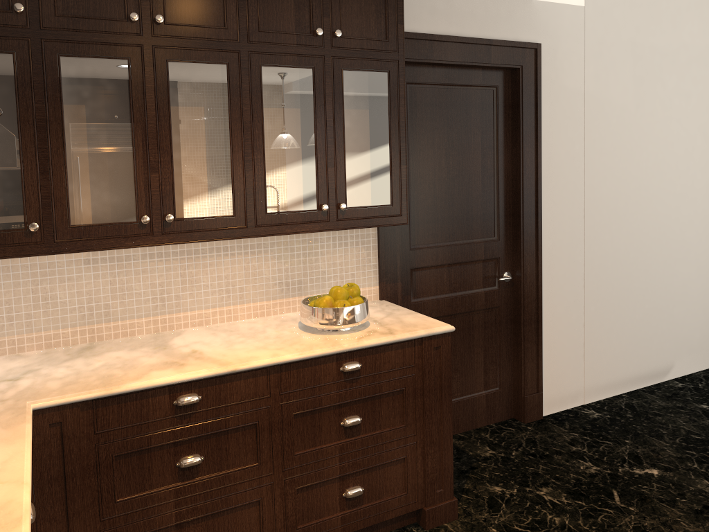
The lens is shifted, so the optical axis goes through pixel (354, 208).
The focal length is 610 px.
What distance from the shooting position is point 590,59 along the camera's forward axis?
391 cm

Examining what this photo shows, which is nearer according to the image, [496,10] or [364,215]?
[364,215]

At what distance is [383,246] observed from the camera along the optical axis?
325cm

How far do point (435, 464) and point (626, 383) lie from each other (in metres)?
2.14

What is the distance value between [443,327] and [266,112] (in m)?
1.23

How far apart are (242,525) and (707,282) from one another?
3.89 metres

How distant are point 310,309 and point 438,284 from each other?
115 cm

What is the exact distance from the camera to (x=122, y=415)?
2.12 meters

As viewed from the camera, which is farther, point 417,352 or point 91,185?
point 417,352

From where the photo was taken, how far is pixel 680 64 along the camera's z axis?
4.33 meters

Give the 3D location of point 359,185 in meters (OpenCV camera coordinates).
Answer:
(0.02, -0.11, 2.85)

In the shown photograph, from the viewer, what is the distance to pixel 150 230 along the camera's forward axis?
7.97 feet

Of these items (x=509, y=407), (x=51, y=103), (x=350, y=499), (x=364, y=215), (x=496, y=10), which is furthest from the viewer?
(x=509, y=407)

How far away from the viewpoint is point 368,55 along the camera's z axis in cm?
283

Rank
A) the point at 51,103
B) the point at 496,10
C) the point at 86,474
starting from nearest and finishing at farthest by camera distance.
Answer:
the point at 86,474 → the point at 51,103 → the point at 496,10

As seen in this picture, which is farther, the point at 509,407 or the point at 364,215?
the point at 509,407

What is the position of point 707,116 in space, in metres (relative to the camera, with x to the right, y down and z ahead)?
(2.60, -0.67, 4.50)

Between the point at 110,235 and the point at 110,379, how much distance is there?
54cm

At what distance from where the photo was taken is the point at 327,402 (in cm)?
249

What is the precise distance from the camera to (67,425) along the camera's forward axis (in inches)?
80.1

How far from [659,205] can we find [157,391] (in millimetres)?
3619

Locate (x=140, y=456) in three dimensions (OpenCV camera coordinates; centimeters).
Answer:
(-76, 88, 217)

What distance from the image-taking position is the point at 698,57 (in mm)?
4416
